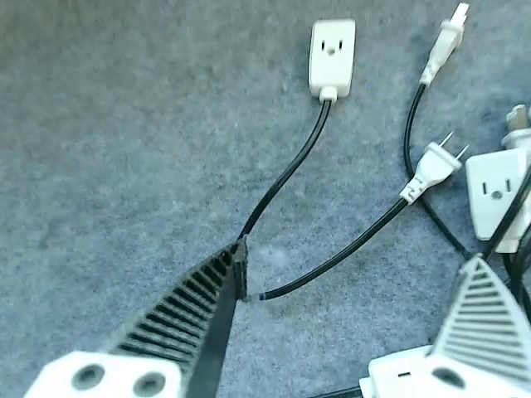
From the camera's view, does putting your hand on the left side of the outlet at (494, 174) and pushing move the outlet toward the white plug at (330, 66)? No
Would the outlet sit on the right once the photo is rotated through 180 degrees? No
